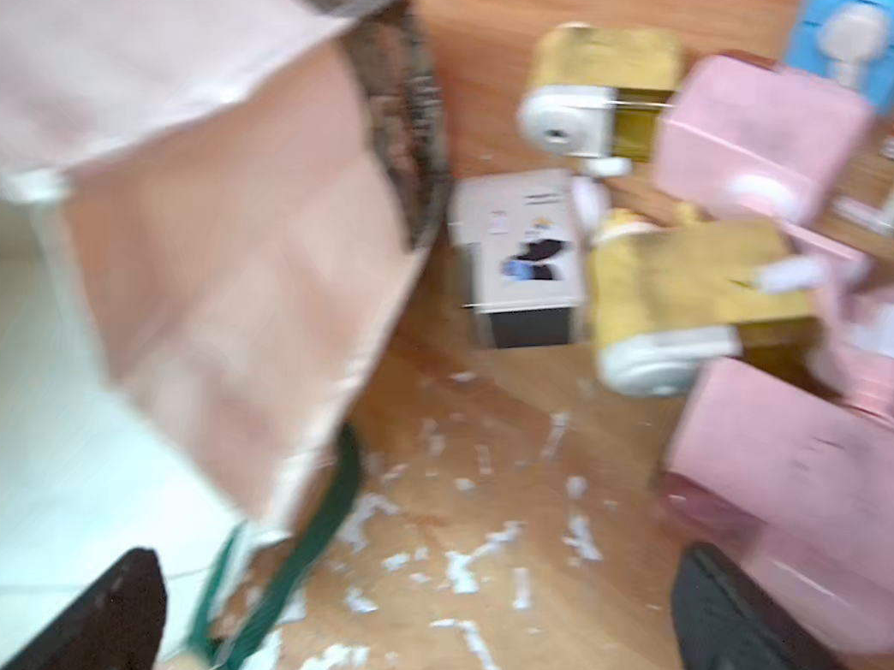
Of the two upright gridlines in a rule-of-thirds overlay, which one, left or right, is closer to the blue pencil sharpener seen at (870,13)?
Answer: right
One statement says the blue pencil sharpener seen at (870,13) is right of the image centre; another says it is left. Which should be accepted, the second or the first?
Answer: the first
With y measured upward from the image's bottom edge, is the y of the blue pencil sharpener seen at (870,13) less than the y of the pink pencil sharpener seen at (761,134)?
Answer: no
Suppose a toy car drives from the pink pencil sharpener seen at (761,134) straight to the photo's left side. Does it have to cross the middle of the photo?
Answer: yes
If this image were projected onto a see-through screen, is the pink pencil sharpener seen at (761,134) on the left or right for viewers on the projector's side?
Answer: right
